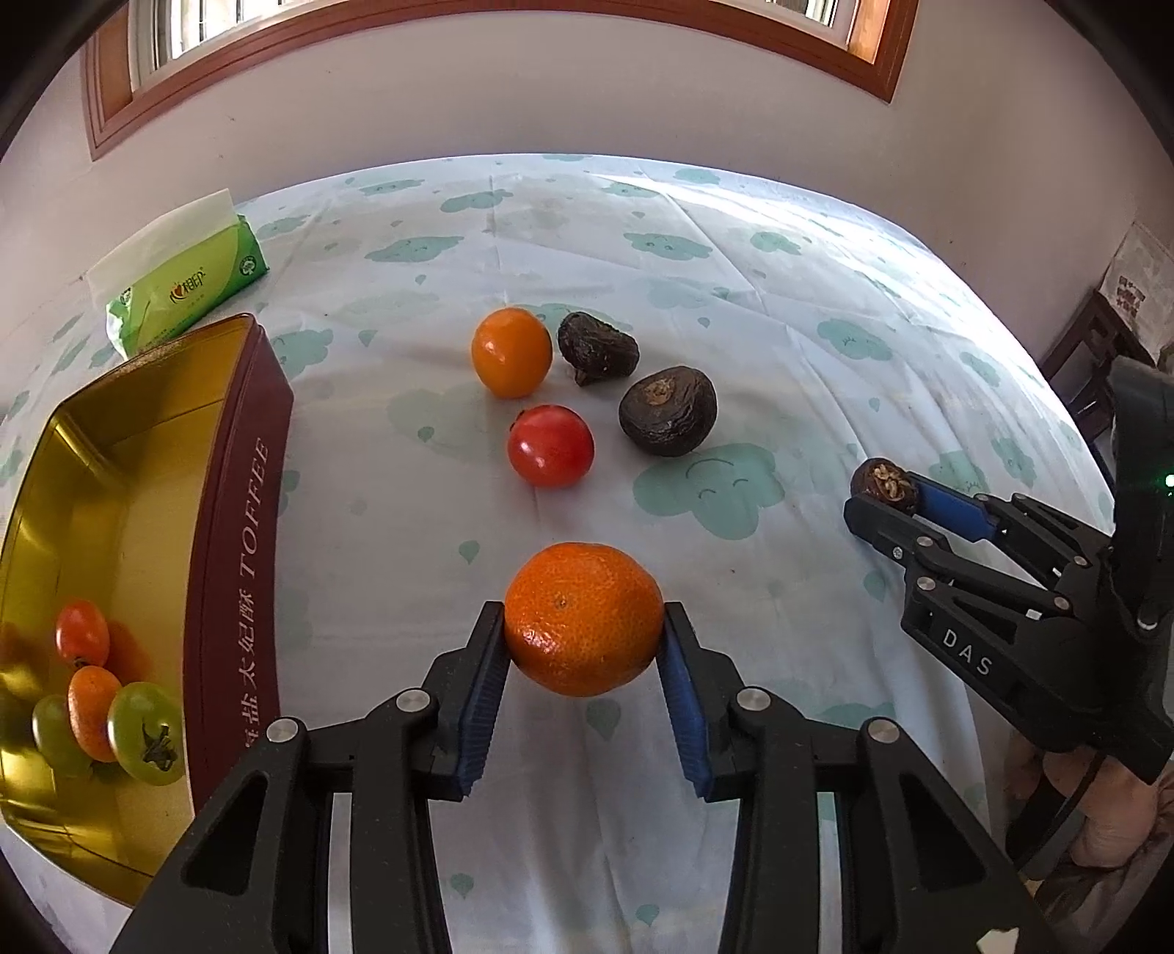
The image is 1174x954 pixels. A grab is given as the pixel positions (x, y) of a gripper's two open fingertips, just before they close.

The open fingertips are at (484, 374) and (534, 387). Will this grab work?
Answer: No

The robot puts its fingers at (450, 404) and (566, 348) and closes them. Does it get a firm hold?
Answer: No

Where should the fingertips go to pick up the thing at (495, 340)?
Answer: [[458, 364], [566, 392]]

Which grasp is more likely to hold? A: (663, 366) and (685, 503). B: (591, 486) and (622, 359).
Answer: A

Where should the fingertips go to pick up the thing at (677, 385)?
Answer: [[595, 402], [729, 450]]

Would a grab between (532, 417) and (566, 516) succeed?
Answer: Yes

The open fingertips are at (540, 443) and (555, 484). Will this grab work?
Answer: No

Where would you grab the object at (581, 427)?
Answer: [[479, 459], [621, 466]]

